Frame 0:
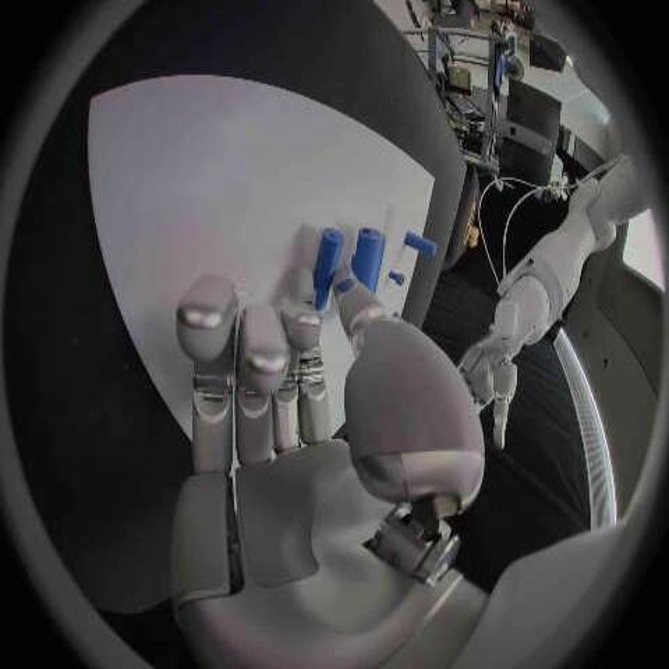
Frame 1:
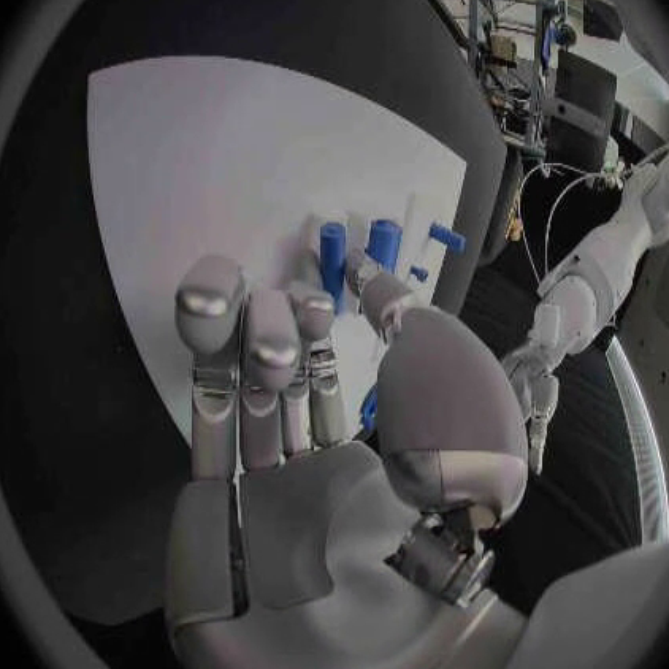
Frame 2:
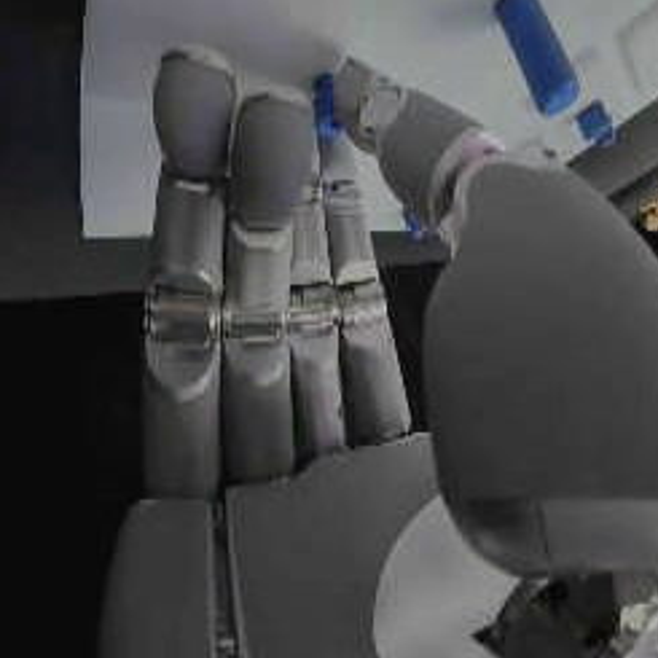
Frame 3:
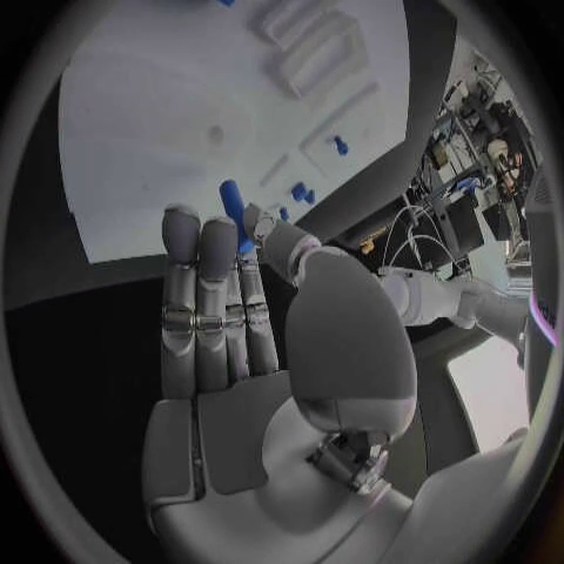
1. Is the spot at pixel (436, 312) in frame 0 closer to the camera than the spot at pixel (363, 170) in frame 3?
No.
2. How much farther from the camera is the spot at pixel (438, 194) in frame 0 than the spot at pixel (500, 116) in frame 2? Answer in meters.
0.11
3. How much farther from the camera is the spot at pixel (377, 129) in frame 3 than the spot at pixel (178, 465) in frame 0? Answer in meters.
0.05
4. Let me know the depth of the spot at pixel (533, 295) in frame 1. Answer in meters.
1.78
